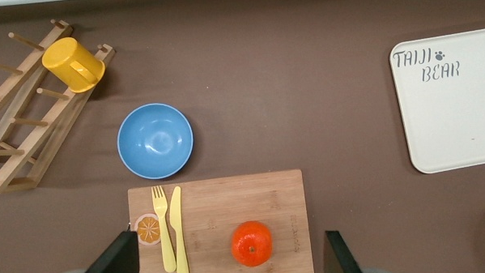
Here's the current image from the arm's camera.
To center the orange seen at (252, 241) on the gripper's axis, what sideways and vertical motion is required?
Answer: Right 0.4in, down 6.9in
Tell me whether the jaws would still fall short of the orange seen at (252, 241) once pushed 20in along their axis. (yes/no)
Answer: No
